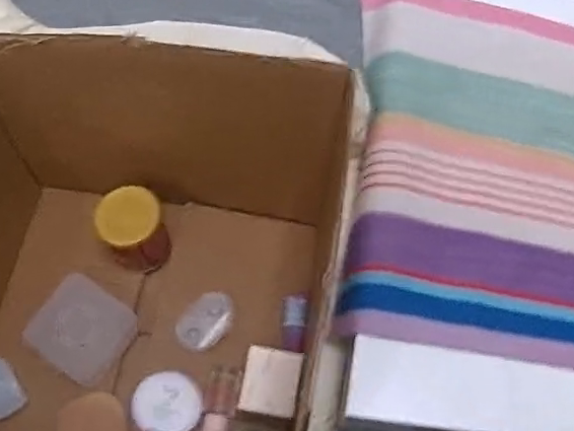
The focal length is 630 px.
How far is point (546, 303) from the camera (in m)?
0.498
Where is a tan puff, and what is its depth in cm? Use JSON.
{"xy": [90, 429], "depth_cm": 49.4}
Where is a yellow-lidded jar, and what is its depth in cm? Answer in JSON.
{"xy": [129, 223], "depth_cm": 51.3}
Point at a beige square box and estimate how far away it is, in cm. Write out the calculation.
Pixel: (272, 382)
Opposite edges: (264, 415), (275, 349)
Size in pixels = sqrt((275 - 264)^2 + (415 - 349)^2) = 67 px
True size: about 5.1 cm
Depth = focal length * true size / size in pixels = 630 * 5.1 / 67 = 48.0 cm
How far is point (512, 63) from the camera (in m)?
0.601
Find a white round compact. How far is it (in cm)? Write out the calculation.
Pixel: (167, 402)
Opposite edges: (131, 406), (203, 406)
Size in pixels = 203 - 131 = 72 px
True size: about 5.9 cm
Depth = focal length * true size / size in pixels = 630 * 5.9 / 72 = 51.6 cm
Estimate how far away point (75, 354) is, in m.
0.506
